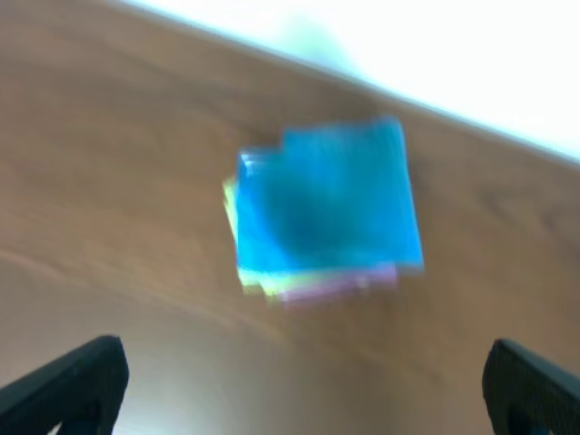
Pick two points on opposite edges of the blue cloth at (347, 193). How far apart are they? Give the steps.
Real size ≈ 15.3 cm
Edges: (238, 199), (409, 191)
Apparent size = √((409 − 238)² + (199 − 191)²) = 171 px
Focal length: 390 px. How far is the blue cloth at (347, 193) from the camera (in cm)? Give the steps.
Depth = focal length × real size ÷ apparent size = 390 × 15.3 ÷ 171 = 34.9 cm
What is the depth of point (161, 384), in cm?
39.4
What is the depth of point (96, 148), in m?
0.452
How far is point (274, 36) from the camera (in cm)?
52.8
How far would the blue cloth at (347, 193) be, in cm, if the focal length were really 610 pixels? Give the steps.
Depth = focal length × real size ÷ apparent size = 610 × 15.3 ÷ 171 = 54.6 cm
